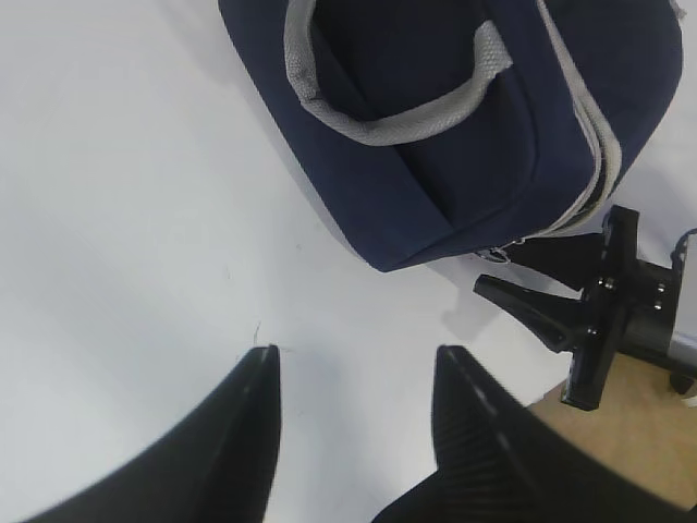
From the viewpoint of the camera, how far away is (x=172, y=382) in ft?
1.190

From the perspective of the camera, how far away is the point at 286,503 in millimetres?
371

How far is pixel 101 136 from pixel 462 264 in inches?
11.02

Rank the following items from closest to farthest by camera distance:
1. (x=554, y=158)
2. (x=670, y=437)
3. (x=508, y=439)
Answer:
(x=508, y=439)
(x=554, y=158)
(x=670, y=437)

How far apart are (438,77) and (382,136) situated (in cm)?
4.0

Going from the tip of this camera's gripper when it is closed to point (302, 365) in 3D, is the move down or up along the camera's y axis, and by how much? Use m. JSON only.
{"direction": "down", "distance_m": 0.056}

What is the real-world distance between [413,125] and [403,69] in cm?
2.7

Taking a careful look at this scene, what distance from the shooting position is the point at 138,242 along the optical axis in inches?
14.52

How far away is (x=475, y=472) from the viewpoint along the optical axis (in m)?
0.089

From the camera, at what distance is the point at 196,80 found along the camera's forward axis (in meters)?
0.392

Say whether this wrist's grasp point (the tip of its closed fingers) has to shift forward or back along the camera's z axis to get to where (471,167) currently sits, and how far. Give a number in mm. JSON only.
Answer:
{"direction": "forward", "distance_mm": 132}

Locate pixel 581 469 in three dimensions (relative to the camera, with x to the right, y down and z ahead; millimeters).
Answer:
(31, 30, 73)

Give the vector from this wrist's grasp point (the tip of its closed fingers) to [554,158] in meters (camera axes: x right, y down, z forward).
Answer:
(0.085, -0.068, 0.106)

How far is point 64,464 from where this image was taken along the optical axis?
0.341m

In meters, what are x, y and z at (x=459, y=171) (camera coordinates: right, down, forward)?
(0.054, -0.035, 0.261)

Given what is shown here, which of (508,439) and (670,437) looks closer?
(508,439)

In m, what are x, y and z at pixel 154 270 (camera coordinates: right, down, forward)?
(-0.133, 0.018, 0.369)

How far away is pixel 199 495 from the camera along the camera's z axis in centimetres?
6.5

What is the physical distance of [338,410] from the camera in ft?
1.270

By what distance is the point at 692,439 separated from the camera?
45.4 cm

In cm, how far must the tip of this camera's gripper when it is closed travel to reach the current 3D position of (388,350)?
28.6

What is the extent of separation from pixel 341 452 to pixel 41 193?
0.888ft

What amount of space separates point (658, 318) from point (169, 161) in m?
0.322

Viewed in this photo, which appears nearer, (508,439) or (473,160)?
(508,439)

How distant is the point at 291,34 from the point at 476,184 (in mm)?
116

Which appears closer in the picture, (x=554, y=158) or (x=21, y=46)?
(x=554, y=158)

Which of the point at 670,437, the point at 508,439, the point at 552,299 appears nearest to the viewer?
the point at 508,439
